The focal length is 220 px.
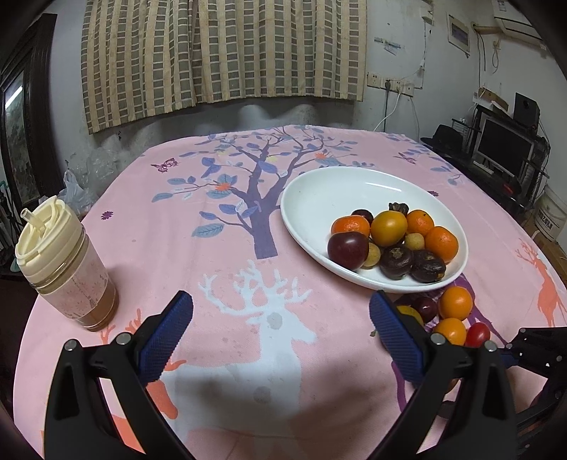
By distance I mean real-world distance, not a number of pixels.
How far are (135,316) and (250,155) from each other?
385 mm

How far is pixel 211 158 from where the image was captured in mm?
441

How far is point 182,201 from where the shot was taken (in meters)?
0.319

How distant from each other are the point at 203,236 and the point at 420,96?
4.787 ft

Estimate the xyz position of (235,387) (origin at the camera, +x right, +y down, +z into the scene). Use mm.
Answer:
(-34, 116, 130)

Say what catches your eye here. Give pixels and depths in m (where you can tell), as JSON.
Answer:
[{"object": "white plate", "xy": [308, 198], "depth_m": 0.305}, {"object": "cream lid", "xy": [60, 262]}]

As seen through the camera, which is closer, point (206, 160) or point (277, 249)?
point (277, 249)

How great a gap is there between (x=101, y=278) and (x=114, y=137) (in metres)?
1.155

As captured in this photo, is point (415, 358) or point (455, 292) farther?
point (455, 292)

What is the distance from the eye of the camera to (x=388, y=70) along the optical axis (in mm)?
852

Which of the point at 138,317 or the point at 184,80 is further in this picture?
the point at 184,80

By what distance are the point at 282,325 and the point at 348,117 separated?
3.821 ft

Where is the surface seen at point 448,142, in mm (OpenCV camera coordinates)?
(970, -520, 896)

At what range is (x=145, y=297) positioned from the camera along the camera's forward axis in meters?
0.185

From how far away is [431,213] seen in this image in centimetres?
28.1

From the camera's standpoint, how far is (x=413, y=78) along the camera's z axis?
2.853 ft

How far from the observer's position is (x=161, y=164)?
1.437ft

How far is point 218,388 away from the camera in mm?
128
